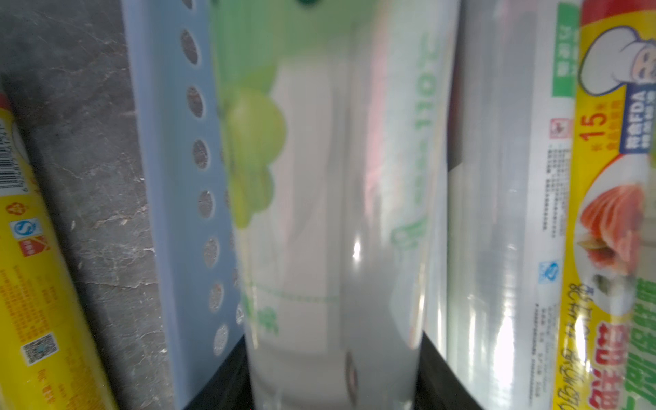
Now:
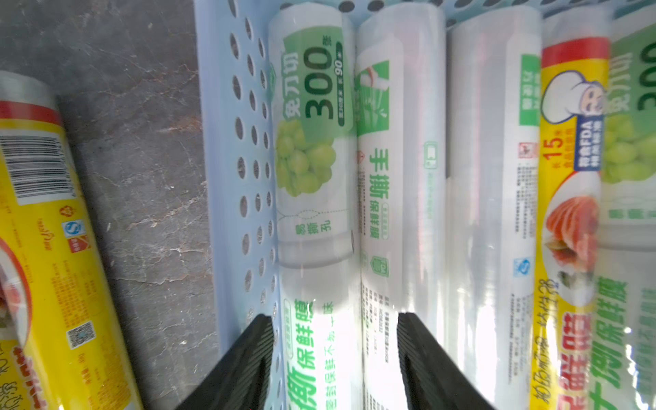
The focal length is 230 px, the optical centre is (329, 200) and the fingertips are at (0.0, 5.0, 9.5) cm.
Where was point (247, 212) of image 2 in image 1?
[211, 211]
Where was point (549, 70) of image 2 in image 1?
[593, 27]
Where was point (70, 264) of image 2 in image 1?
[23, 269]
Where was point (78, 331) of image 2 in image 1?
[36, 345]
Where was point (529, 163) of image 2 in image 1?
[562, 145]
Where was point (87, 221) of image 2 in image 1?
[45, 219]
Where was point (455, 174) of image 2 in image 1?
[467, 160]
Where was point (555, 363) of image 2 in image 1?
[585, 379]
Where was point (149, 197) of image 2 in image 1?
[117, 191]
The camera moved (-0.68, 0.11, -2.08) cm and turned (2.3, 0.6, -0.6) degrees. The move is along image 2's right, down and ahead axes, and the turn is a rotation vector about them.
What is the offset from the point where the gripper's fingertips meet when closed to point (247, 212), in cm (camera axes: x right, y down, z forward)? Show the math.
In image 1: (211, 211)
Lens distortion: small
With the camera's turn undone = (211, 211) rotated by (-2.3, -0.6, 0.6) degrees = (207, 219)
Parallax in x = 207 − 247 = -40 px
Pixels from centre = 207 − 329 = -122 px
Depth = (focal length × move right − pixels from centre × move ahead) ÷ parallax = (230 × (-0.68) − (-122) × (-2.08)) ÷ (-40) = (-156.4 − 253.76) ÷ (-40) = -410.16 ÷ (-40) = 10.3 cm
Right of the camera = (x − centre x) × depth ÷ focal length = (247 − 329) × 10.3 ÷ 230 = -3.7 cm
Down from the camera = (y − centre y) × depth ÷ focal length = (212 − 200) × 10.3 ÷ 230 = 0.5 cm
From the fingertips = (right, down, depth) − fingertips = (-3.7, 0.5, 10.3) − (0.0, 5.0, 9.5) = (-3.7, -4.5, 0.8) cm
Between the fingers? no
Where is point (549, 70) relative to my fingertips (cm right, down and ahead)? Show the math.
In image 1: (593, 27)
Lens distortion: small
With the camera's turn undone = (593, 27) rotated by (-2.3, -0.6, 0.6) degrees = (582, 46)
Parallax in x = 582 − 549 = 33 px
Pixels from centre = 582 − 329 = 253 px
Depth = (focal length × move right − pixels from centre × move ahead) ÷ parallax = (230 × (-0.68) − 253 × (-2.08)) ÷ 33 = (-156.4 − (-526.24)) ÷ 33 = 369.84 ÷ 33 = 11.2 cm
Right of the camera ≈ 10.8 cm
Down from the camera ≈ -5.9 cm
From the fingertips = (right, down, depth) − fingertips = (10.8, -5.9, 11.2) − (0.0, 5.0, 9.5) = (10.8, -10.9, 1.7) cm
Between the fingers? no
